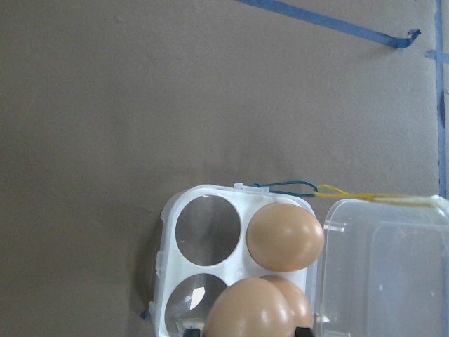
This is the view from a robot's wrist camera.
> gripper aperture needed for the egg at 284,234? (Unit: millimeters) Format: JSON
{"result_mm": 46}
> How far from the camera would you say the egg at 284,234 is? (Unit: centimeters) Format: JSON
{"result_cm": 19.1}
